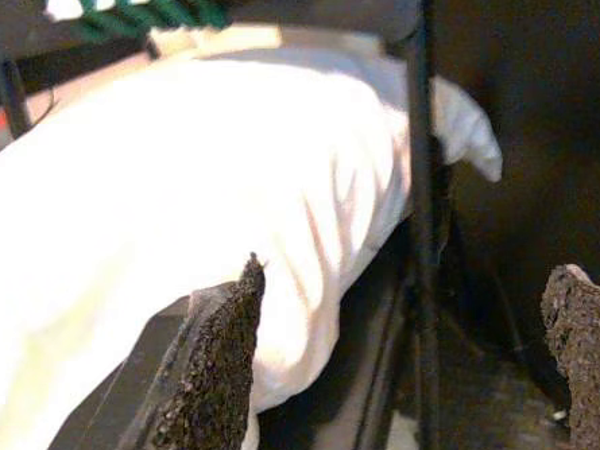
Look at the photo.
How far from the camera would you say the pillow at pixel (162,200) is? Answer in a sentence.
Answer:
The pillow at pixel (162,200) is at a depth of 342 mm.
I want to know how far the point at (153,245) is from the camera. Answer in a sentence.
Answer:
The point at (153,245) has a depth from the camera of 328 mm.
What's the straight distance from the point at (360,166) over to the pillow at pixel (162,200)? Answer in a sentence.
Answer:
Going straight from the point at (360,166) to the pillow at pixel (162,200) covers 154 mm.
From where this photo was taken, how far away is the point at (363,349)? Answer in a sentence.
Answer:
In this image, the depth of the point at (363,349) is roughly 441 mm.
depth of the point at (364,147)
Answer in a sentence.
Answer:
Along the camera's viewing axis, the point at (364,147) is 428 mm out.
